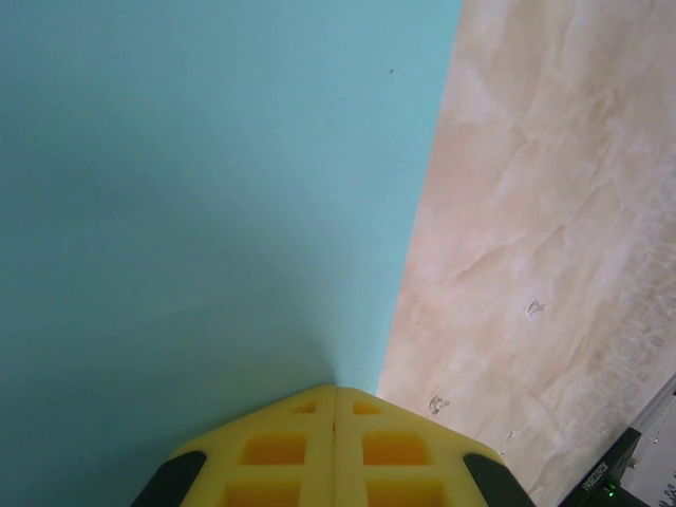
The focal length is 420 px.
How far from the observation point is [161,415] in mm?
67

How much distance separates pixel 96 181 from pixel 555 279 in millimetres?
148

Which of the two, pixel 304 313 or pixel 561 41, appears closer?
pixel 304 313

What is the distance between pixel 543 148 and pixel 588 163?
3.3 cm

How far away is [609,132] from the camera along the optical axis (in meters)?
0.134

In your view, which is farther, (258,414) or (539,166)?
(539,166)

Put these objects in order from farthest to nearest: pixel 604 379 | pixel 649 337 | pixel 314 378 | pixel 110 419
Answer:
pixel 649 337 > pixel 604 379 > pixel 314 378 > pixel 110 419

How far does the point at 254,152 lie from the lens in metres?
0.061

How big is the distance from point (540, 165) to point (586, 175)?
0.111 feet

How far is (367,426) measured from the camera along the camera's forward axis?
0.073 metres

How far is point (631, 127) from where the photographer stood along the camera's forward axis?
0.143 metres

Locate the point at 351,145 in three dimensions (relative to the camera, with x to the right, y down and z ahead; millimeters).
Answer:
(3, -19, 71)

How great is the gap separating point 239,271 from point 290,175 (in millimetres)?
17

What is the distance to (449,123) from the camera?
8.5 cm

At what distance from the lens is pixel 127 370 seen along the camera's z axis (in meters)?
0.061

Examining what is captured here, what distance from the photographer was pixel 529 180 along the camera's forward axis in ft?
0.371

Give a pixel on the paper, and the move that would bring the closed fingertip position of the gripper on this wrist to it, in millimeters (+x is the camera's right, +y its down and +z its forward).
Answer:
[201, 201], offset (-19, -42, -35)

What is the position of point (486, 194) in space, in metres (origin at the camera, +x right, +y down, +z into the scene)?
(0.038, -0.015, 0.102)
